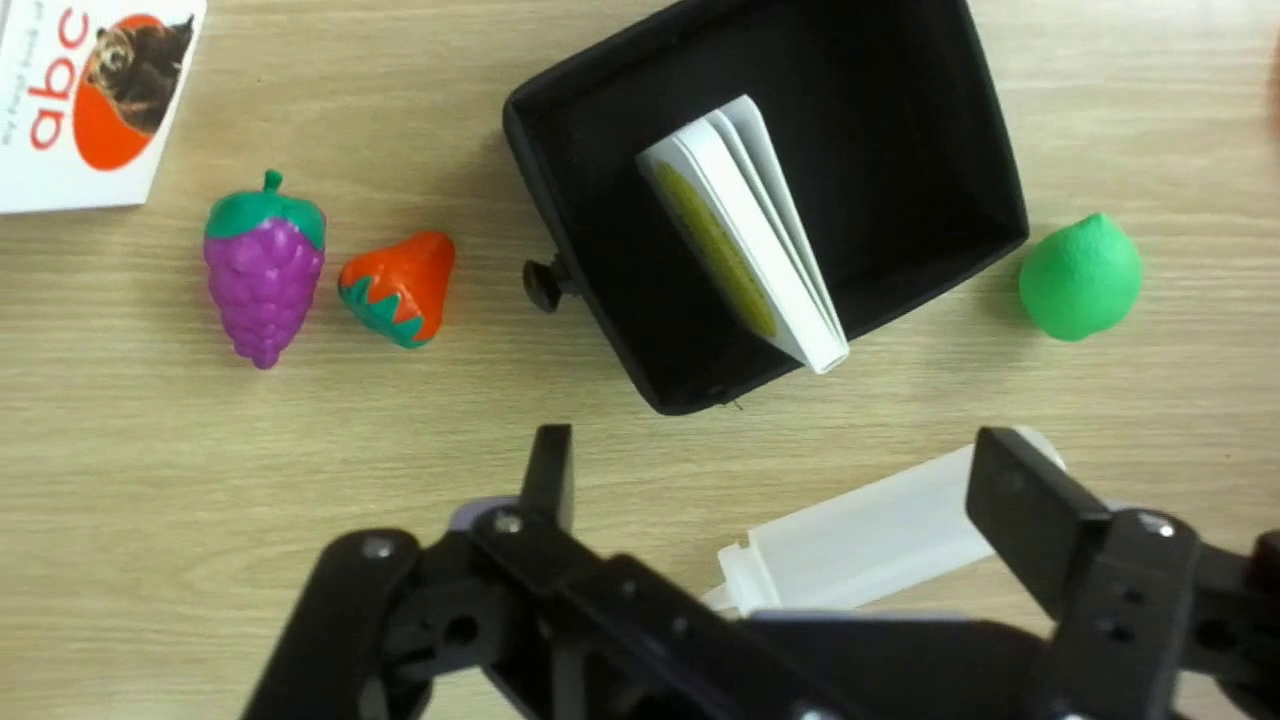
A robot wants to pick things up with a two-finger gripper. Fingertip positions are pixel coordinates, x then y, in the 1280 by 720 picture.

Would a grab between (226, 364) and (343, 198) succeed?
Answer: Yes

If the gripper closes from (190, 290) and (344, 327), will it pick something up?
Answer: Yes

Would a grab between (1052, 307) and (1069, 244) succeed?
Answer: No

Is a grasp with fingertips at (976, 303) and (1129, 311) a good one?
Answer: Yes

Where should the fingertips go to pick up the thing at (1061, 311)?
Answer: [[1062, 361], [1069, 187]]

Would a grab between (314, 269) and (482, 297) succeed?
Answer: No

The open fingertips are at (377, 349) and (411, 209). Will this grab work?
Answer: Yes

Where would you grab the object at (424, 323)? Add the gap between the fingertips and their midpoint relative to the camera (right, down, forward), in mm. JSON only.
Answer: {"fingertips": [[394, 361], [416, 208]], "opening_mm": 69, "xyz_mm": [-102, -33, 320]}

